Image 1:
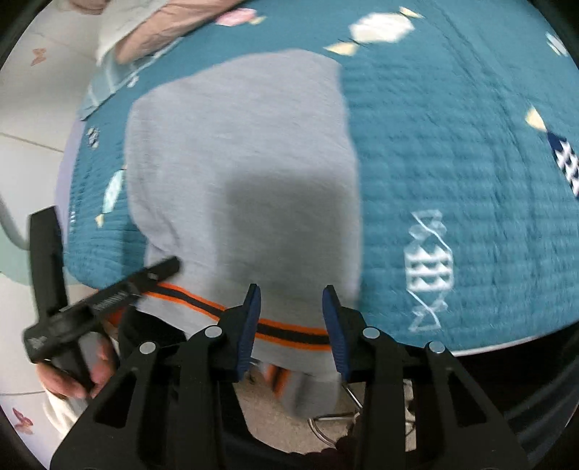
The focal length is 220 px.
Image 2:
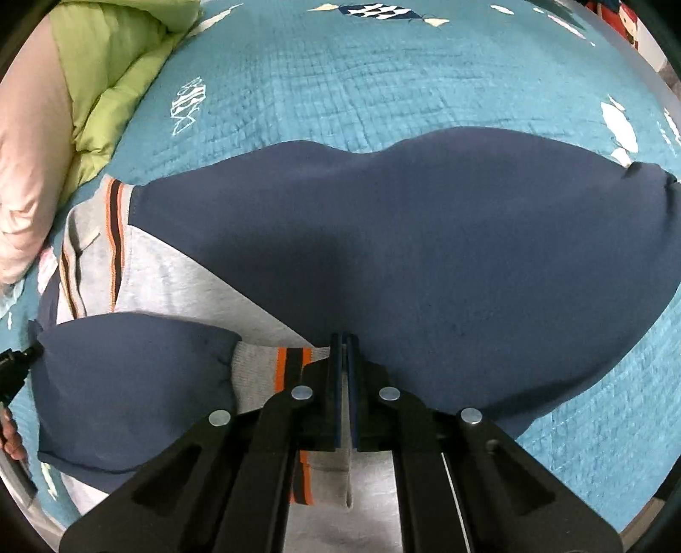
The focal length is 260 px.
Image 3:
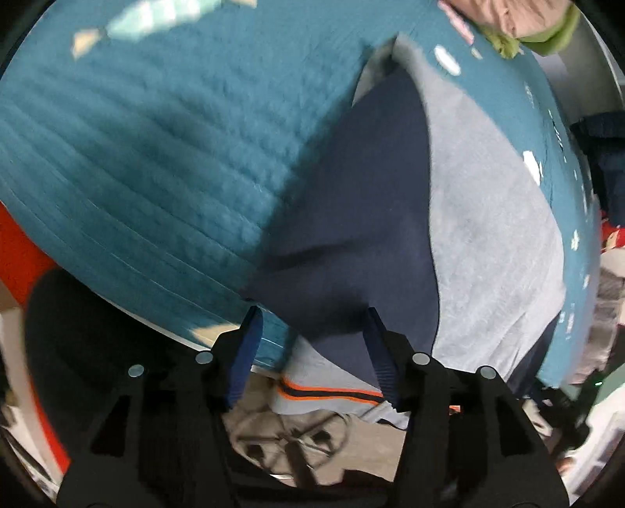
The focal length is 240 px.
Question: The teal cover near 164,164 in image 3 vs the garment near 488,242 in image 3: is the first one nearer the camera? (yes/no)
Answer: yes

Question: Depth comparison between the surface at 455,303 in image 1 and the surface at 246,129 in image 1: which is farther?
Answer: the surface at 246,129 in image 1

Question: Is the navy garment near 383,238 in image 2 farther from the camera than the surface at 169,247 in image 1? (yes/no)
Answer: no

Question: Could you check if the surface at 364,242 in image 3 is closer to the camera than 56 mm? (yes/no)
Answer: no

